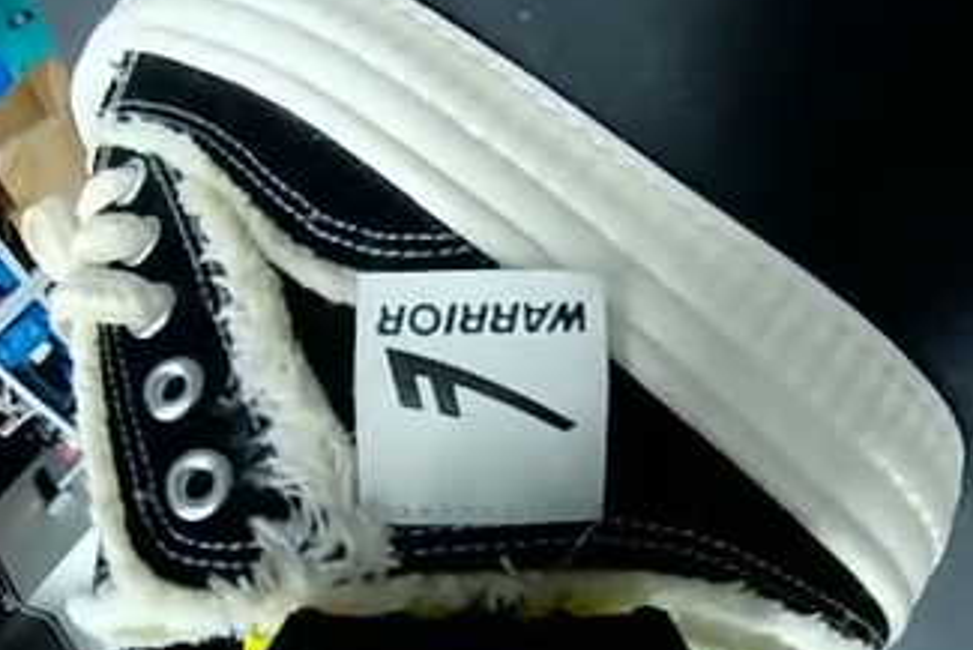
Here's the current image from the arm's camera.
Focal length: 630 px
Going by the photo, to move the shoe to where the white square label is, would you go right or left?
Right
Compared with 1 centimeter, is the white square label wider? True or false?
True
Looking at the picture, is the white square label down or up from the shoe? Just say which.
Down
